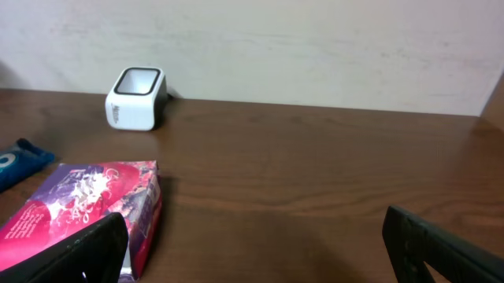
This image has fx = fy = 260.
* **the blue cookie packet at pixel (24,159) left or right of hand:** left
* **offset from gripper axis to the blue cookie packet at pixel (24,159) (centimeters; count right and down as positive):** -31.1, 9.7
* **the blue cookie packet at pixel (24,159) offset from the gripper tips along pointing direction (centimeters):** 23.0
